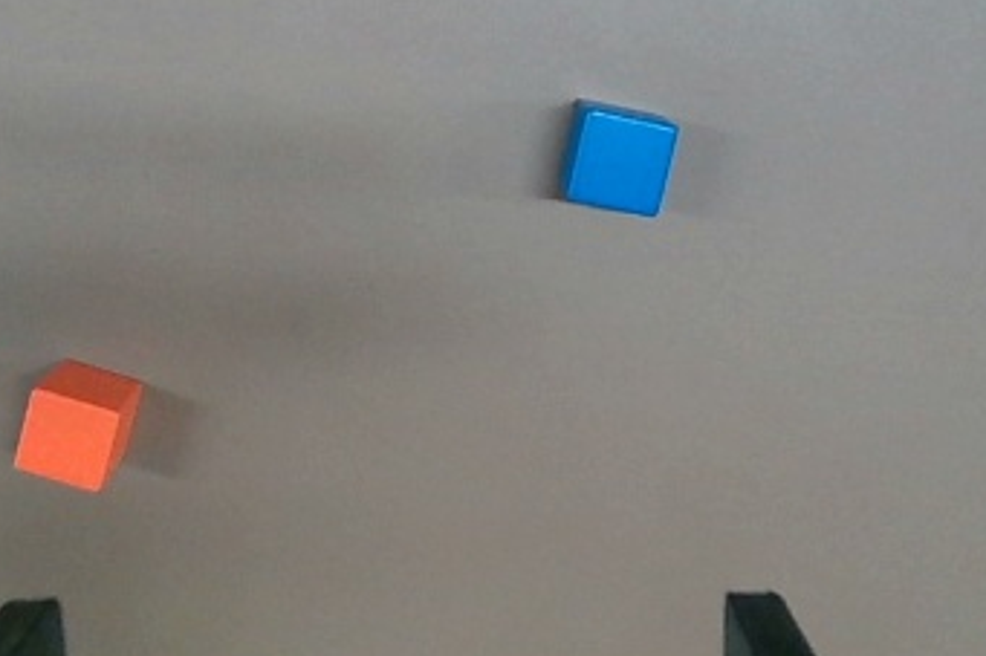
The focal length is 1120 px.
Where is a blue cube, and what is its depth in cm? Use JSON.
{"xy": [620, 157], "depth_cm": 58.4}
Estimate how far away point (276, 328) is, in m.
0.649
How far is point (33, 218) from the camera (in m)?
0.636
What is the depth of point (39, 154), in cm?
62.9
